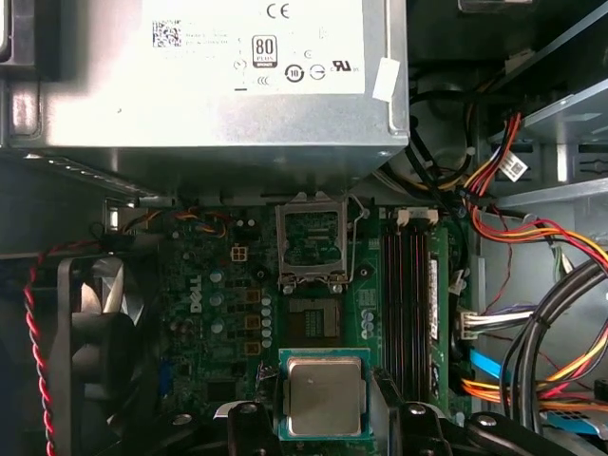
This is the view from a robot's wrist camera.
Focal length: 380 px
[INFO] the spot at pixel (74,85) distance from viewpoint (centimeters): 13.0
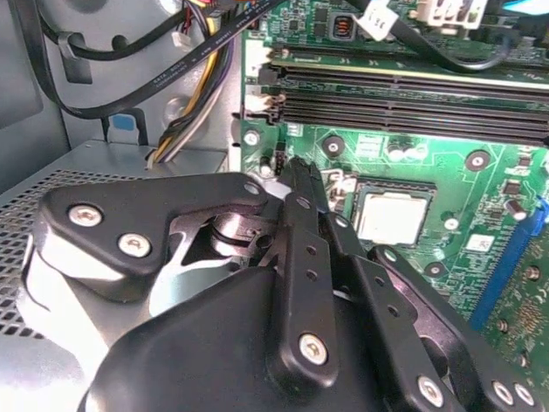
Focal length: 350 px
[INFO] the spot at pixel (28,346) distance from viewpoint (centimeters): 8.9
